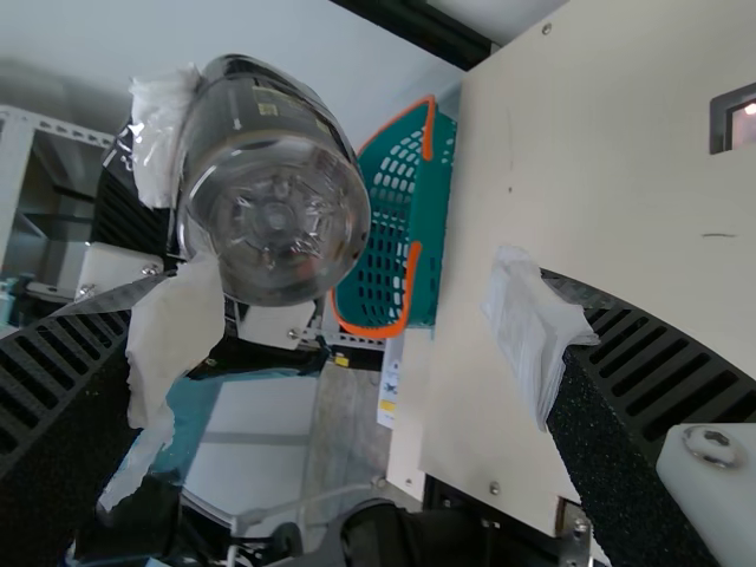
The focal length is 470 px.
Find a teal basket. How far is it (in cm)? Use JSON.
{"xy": [386, 295], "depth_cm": 90.6}
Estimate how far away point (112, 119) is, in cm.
113.9
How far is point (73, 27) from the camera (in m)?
0.80
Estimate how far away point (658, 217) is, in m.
0.41
